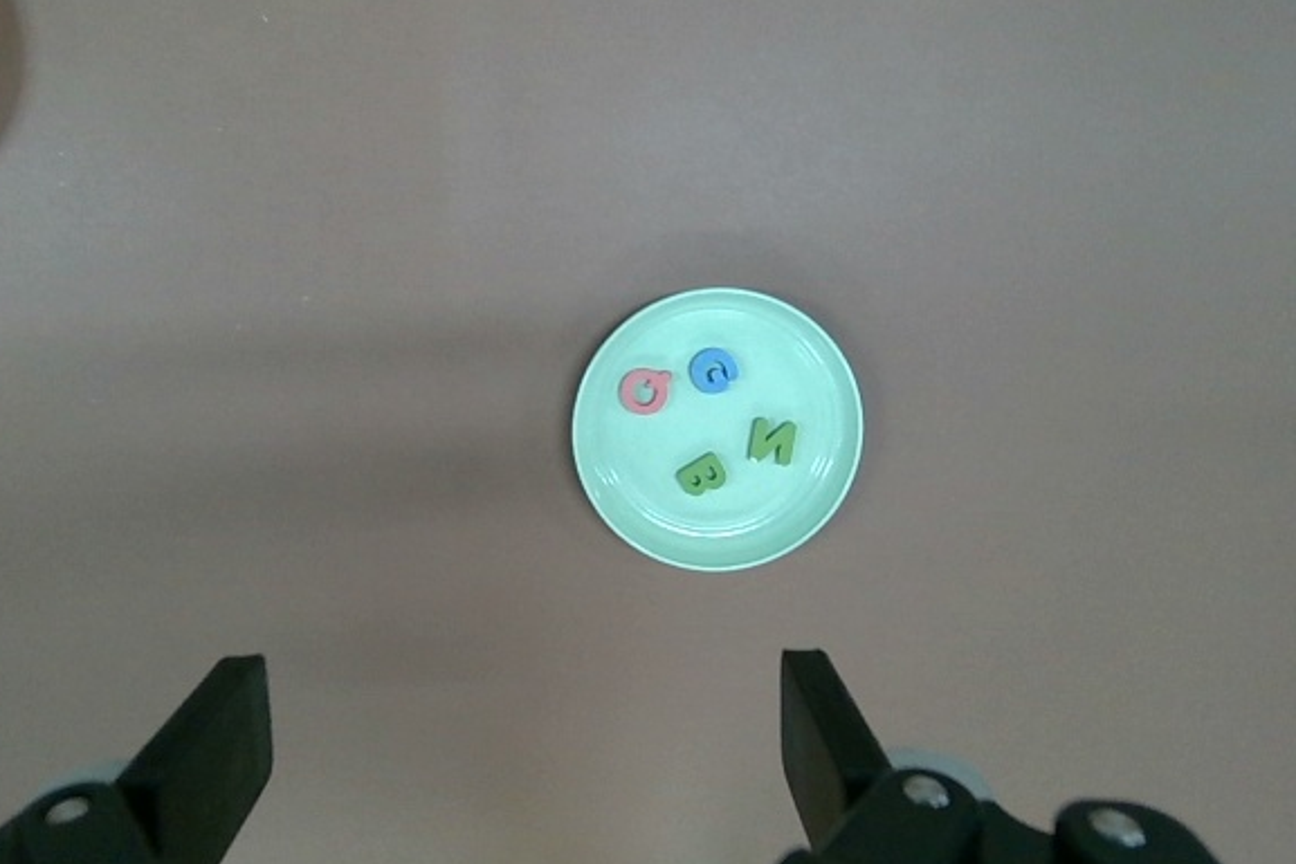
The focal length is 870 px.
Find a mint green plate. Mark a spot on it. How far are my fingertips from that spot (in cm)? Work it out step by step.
Where the fingertips would meet: at (525, 667), depth: about 16.4 cm
Mint green plate: at (719, 461), depth: about 61.4 cm
Forward = object depth - fingertip depth = 61.4 - 16.4 = 45.0 cm
Right of the fingertips: about 10.7 cm
Down from the fingertips: about 1.8 cm
Distance = sqrt(forward^2 + right^2 + down^2) = sqrt(45.0^2 + 10.7^2 + 1.8^2) = 46.3 cm
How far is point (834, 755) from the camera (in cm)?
11.5
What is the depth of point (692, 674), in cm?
64.3
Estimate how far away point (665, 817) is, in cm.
66.1
